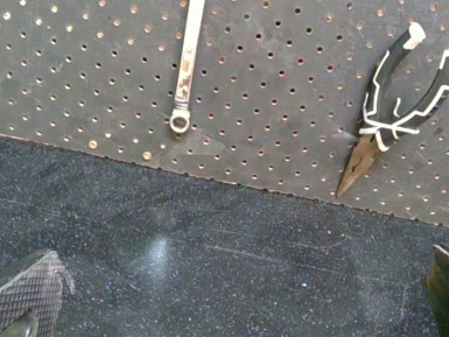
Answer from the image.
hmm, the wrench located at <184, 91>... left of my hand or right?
left
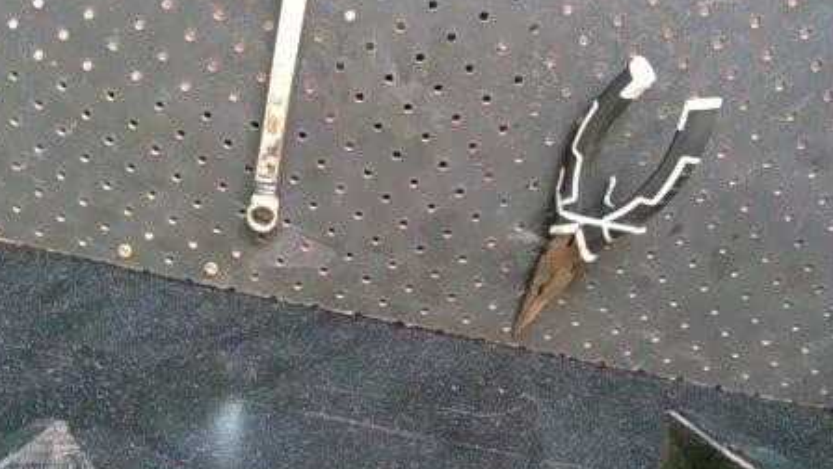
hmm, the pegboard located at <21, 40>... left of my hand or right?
left
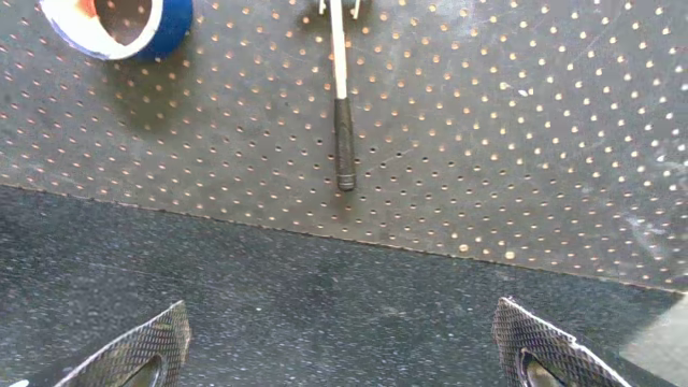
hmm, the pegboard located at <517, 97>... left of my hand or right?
right
